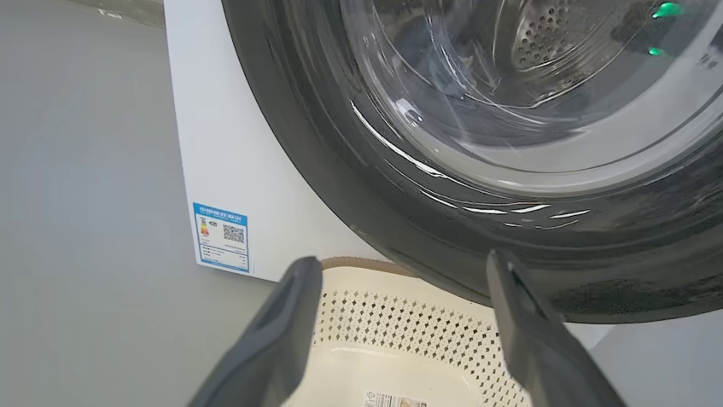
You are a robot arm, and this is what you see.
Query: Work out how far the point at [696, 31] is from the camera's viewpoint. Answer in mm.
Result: Roughly 304 millimeters
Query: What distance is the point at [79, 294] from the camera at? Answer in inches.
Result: Roughly 20.9 inches
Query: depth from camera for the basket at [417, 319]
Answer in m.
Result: Roughly 0.507 meters
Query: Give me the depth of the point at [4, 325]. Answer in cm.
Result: Roughly 49.0 centimeters
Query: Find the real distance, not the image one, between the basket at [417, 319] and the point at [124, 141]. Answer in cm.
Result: Roughly 56.3 centimeters
